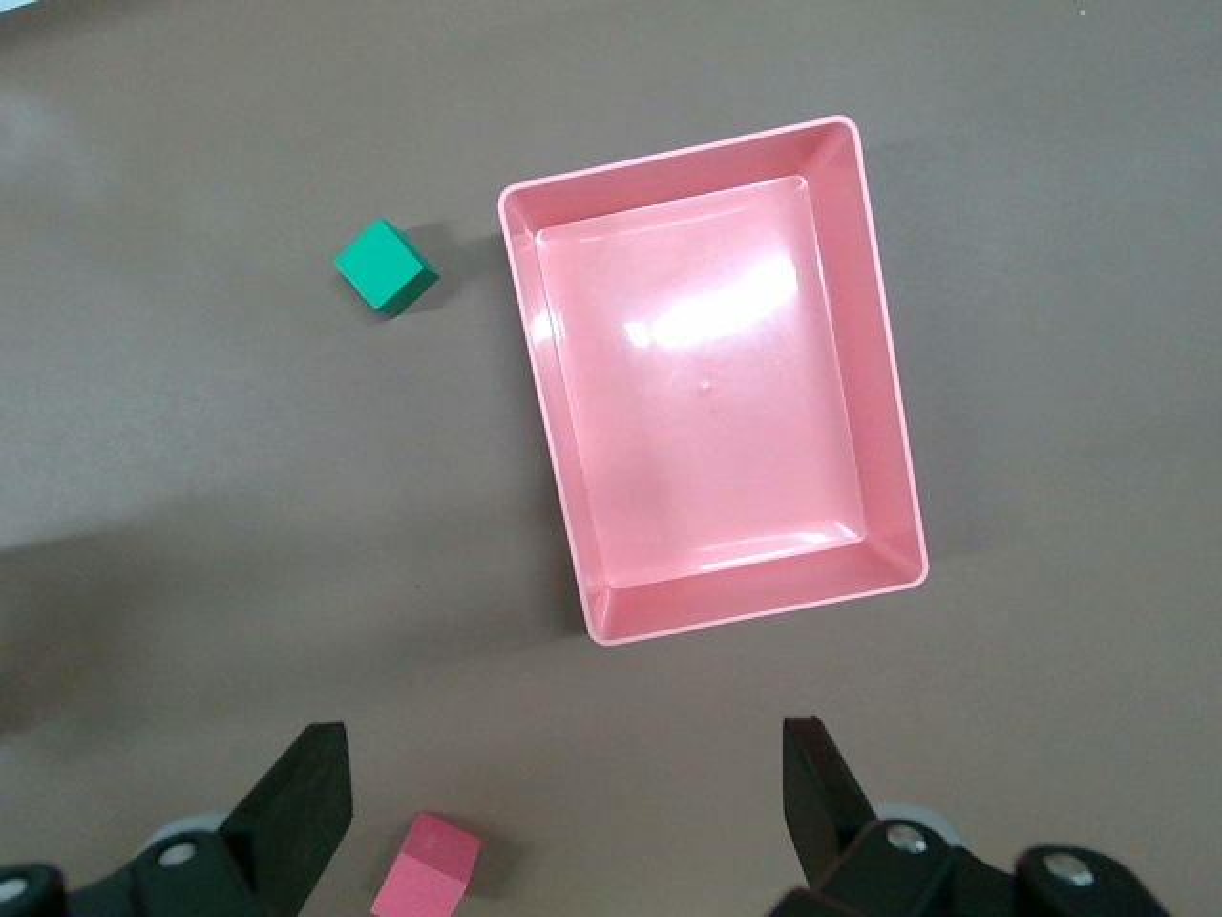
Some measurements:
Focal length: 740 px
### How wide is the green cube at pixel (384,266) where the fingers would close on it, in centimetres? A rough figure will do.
6 centimetres.

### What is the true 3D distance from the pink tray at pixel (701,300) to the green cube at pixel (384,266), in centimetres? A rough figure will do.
24 centimetres.

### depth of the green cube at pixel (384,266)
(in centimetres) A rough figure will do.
54 centimetres.

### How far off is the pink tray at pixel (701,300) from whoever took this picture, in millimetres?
585 millimetres.

